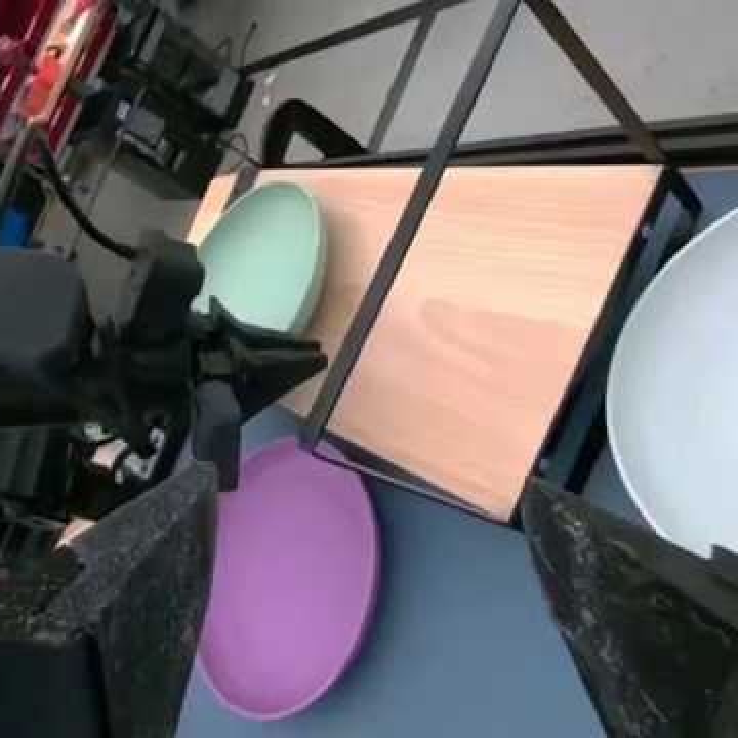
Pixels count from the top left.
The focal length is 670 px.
[request] In the end effector's frame, what is the left/right and up/down move toward the purple plate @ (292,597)?
[reply] Left: 1.6 cm, down: 25.5 cm.
[request] How much distance separates the camera from the purple plate?
[reply] Roughly 46.7 cm.
